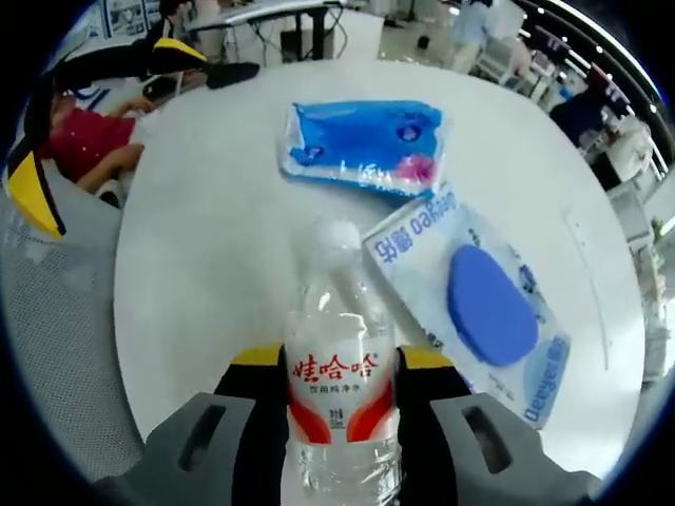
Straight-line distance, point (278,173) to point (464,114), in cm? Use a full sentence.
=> The actual distance between point (278,173) and point (464,114) is close to 31.8 cm.
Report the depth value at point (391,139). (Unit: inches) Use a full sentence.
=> The distance from the camera to point (391,139) is 6.7 in.
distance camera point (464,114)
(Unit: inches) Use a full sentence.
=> The distance between the lens and point (464,114) is 11.1 in.
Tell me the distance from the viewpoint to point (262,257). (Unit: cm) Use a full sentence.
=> Point (262,257) appears at a camera distance of 15.3 cm.
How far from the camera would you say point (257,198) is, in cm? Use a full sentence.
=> Point (257,198) has a depth from the camera of 17.4 cm.
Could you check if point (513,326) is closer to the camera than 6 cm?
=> no
